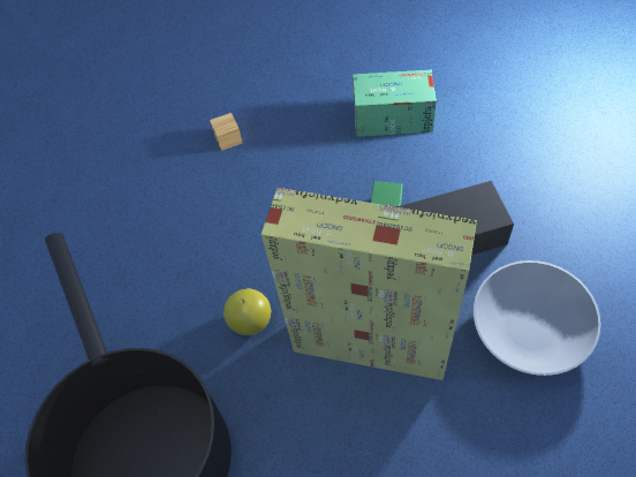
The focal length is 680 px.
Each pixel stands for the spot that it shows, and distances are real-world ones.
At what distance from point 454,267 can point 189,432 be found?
426 millimetres

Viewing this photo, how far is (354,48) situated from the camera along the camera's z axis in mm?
1192

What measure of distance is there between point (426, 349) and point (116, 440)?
1.307 feet

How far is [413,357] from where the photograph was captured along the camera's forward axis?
823mm

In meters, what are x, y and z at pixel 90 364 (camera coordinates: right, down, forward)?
(-0.258, 0.144, 0.797)

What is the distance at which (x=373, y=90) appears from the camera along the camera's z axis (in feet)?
3.413

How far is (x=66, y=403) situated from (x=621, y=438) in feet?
2.186

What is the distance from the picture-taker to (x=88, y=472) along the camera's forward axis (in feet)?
2.748

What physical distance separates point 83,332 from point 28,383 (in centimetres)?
16.6

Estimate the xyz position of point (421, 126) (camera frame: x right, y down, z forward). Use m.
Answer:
(0.163, -0.177, 1.069)

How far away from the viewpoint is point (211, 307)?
3.109 feet

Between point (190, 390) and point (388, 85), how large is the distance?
1.744ft

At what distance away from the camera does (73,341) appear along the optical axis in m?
0.937

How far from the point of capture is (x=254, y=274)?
0.969 meters

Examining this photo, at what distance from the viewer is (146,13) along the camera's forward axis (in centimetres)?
127.4

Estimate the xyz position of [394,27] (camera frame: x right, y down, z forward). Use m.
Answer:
(0.137, -0.376, 1.215)

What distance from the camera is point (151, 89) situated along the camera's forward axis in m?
1.173
